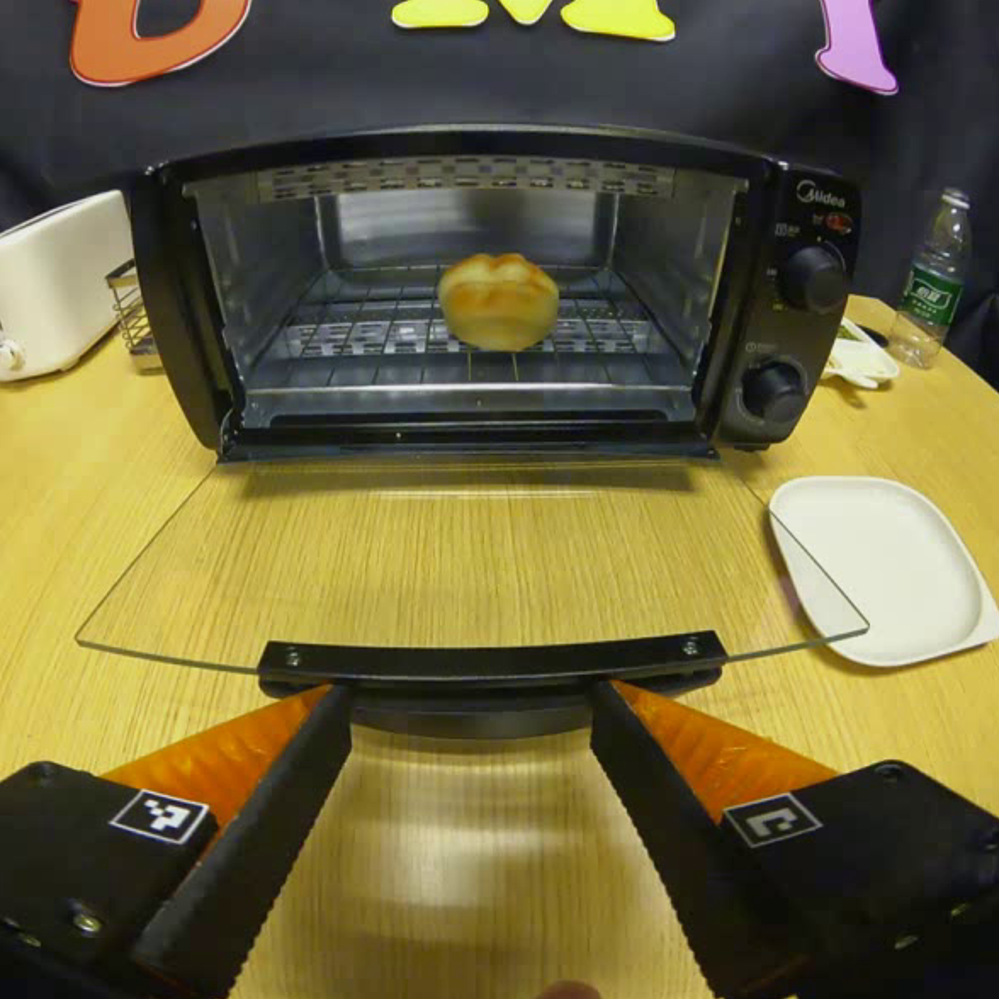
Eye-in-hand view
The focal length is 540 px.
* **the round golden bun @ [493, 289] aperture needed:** 62mm
